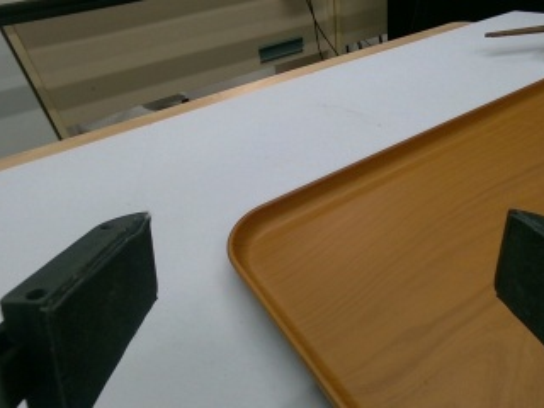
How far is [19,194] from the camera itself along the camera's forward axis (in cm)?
29.9

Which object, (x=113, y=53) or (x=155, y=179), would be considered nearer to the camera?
(x=155, y=179)

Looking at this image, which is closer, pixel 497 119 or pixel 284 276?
pixel 284 276

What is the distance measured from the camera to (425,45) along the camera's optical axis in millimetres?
484

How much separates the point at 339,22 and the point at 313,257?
1576 mm

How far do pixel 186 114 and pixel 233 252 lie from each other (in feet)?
0.804

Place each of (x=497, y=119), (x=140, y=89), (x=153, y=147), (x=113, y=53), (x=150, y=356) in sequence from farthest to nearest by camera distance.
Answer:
1. (x=140, y=89)
2. (x=113, y=53)
3. (x=153, y=147)
4. (x=497, y=119)
5. (x=150, y=356)

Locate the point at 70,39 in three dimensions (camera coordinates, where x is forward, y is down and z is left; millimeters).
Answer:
(1156, -507, 621)

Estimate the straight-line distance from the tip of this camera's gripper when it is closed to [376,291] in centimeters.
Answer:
7.2

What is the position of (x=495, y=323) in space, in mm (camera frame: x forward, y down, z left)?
(144, 48, -90)

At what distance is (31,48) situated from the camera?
112.1cm

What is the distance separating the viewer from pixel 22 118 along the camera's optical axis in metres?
1.157

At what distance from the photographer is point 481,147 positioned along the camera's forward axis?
0.253 m

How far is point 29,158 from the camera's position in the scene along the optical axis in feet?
1.315

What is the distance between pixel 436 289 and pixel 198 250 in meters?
0.127

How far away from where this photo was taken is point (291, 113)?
35.8cm

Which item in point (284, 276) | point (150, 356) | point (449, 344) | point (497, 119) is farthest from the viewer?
point (497, 119)

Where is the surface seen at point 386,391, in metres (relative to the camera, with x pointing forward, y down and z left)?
(0.130, 0.068, -0.041)

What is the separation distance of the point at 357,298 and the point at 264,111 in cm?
24.9

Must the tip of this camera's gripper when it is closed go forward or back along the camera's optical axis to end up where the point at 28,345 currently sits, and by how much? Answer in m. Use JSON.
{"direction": "back", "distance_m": 0.053}

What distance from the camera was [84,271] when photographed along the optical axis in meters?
0.069

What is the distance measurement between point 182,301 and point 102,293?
4.56 inches

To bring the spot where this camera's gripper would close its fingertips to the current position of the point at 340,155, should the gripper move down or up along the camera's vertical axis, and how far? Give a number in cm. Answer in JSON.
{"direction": "up", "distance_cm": 4.4}

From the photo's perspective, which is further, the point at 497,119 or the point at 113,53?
the point at 113,53

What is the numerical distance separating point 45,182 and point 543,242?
13.32 inches

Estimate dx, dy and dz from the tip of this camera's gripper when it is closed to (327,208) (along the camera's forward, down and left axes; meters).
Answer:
(0.109, -0.005, -0.019)

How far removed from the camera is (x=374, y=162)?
243 millimetres
